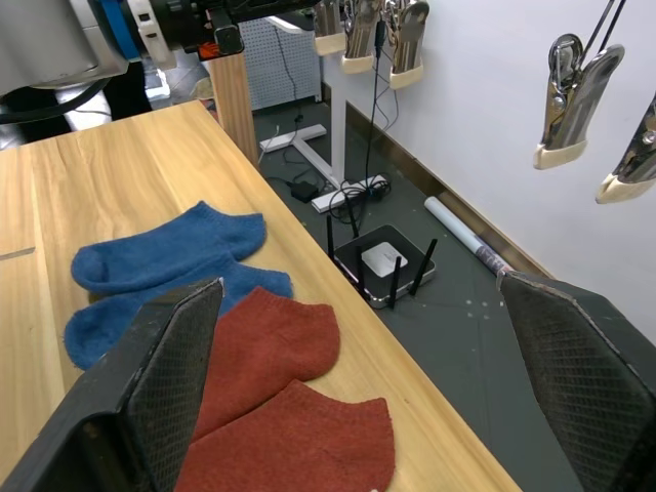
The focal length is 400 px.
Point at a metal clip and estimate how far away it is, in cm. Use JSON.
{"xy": [329, 33], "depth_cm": 25.9}
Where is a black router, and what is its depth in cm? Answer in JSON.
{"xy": [385, 267], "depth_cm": 119.2}
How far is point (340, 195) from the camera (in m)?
1.422
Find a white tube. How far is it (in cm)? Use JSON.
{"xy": [490, 258], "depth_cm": 121.3}
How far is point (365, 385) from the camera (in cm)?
29.6
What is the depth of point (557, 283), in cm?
8.8
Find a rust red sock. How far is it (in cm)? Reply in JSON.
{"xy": [274, 340], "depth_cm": 32.1}
